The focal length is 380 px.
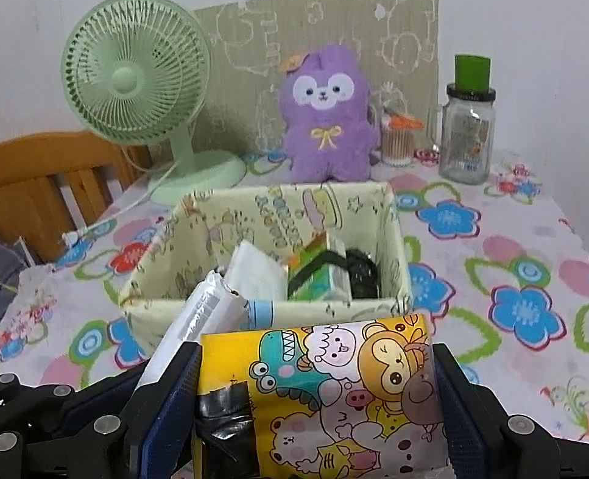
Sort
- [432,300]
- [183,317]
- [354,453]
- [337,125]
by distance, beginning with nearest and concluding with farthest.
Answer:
1. [354,453]
2. [183,317]
3. [432,300]
4. [337,125]

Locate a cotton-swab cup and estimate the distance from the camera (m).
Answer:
(396,142), 0.556 m

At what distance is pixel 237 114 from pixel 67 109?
0.40 meters

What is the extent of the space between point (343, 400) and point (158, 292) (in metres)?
0.22

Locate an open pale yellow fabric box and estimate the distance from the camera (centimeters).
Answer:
(171, 251), 30.7 centimeters

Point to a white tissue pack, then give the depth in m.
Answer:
(259, 272), 0.309 m

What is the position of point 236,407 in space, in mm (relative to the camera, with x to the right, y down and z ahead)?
(-17, 48, 100)

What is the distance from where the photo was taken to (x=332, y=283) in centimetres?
27.7

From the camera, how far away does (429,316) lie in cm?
31.7

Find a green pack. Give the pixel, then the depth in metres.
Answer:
(320,277), 0.289 metres

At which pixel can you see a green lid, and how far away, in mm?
[472,74], 427 mm

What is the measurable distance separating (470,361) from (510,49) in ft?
1.72

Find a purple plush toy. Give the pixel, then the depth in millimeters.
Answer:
(328, 113), 514 millimeters

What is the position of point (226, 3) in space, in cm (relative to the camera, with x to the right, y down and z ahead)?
(-12.0, -39.9, 53.7)

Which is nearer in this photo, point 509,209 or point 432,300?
point 432,300

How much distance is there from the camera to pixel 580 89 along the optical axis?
494 mm

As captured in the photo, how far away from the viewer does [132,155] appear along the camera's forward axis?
0.69 metres

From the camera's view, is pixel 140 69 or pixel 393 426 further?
pixel 140 69

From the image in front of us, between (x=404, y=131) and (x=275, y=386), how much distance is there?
0.52 m

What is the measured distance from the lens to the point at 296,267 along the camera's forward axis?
1.078ft

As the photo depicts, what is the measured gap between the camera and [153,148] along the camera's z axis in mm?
722

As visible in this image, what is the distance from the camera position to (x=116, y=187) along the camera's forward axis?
2.542 ft

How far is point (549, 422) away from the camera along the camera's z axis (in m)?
0.21
